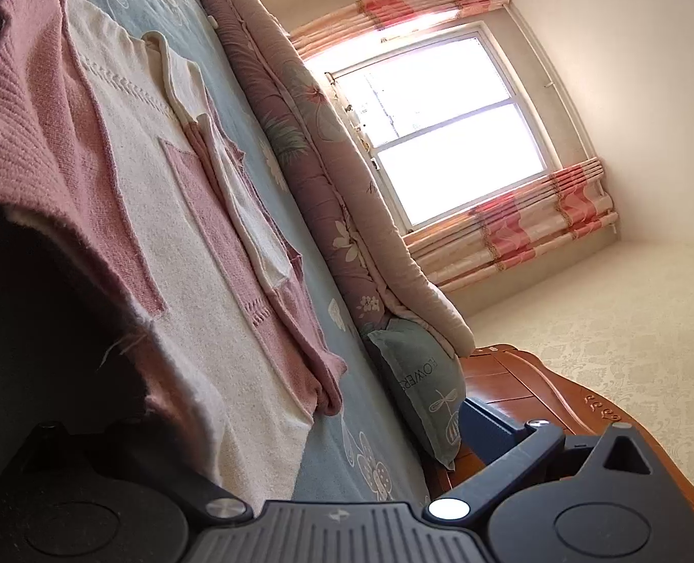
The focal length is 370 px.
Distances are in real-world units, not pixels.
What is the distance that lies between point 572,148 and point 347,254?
255.8 cm

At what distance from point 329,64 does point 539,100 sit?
1655 mm

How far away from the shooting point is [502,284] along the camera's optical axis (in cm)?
265.0

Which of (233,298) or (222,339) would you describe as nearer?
(222,339)

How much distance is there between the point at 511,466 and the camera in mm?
66

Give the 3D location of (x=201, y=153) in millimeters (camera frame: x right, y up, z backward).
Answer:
(-154, 140, -372)

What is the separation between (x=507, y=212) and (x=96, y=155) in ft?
8.805

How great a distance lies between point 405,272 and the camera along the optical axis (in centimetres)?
106.9

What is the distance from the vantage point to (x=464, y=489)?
0.060 metres

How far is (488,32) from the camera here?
8.036 feet

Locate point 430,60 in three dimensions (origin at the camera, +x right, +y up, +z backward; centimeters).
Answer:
(66.3, 175.9, -259.0)

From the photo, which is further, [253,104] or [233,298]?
[253,104]

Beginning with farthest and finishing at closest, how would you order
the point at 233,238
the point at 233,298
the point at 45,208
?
the point at 233,238, the point at 233,298, the point at 45,208

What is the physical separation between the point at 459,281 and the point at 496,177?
89.2 cm

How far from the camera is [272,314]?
369 mm

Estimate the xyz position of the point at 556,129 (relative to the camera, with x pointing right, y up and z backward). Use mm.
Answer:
(1661, 1239, -2523)

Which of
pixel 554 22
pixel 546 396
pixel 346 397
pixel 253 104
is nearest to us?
pixel 346 397

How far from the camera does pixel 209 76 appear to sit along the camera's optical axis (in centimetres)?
59.6

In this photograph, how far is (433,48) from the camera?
257.2 cm

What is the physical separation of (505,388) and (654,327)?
0.836m

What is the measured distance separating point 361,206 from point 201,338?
0.870 metres

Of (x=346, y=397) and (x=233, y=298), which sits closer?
(x=233, y=298)

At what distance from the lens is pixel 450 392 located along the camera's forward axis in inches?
38.15
